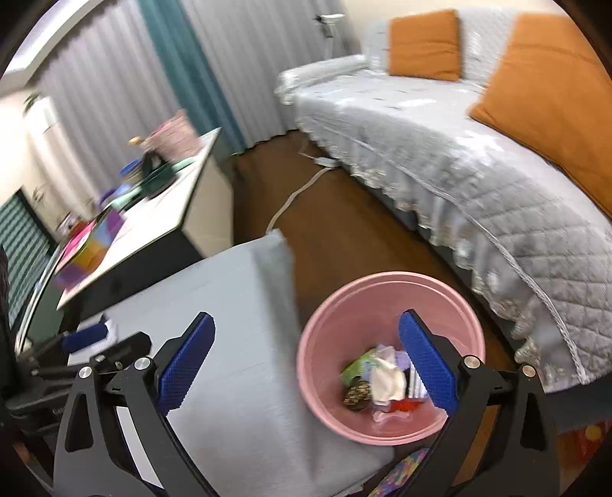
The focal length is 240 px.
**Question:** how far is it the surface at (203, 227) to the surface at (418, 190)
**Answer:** about 53.2 centimeters

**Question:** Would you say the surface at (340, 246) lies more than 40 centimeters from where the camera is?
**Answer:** yes

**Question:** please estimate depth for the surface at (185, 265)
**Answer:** about 45.6 centimeters

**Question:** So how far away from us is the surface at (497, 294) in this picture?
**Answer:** about 33.1 centimeters

